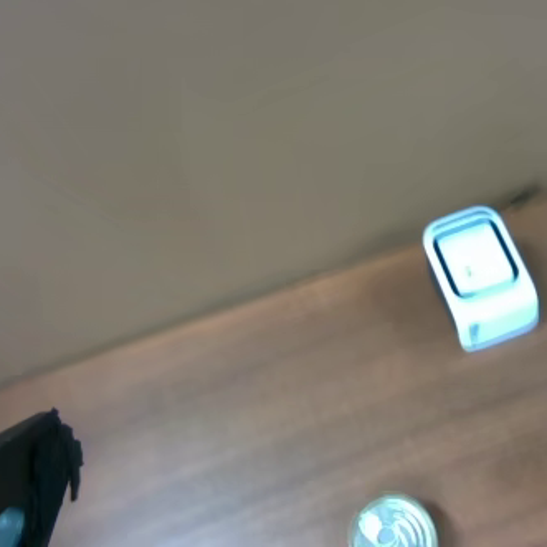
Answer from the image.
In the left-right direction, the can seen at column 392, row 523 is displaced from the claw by 0.047m to the right.
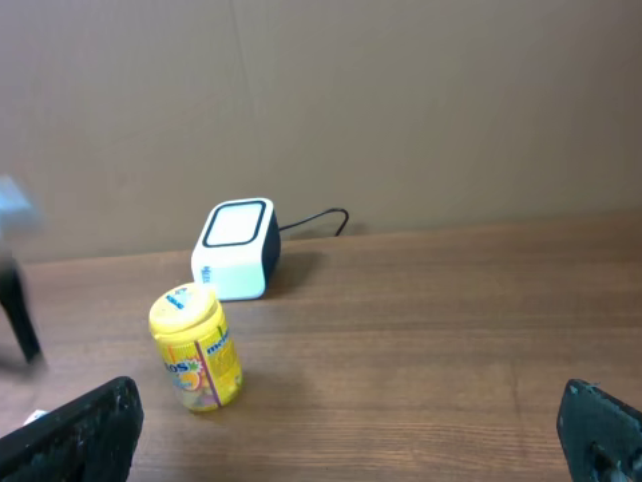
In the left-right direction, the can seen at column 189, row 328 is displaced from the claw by 0.123m to the left.
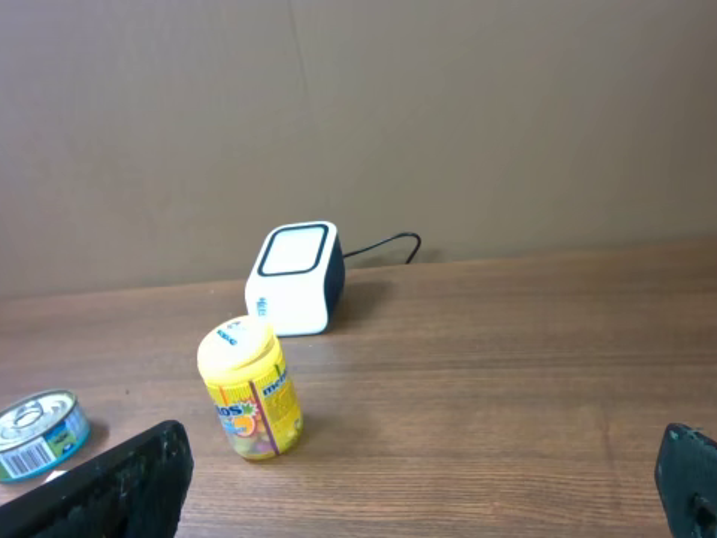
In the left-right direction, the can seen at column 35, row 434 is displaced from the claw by 0.306m to the left.
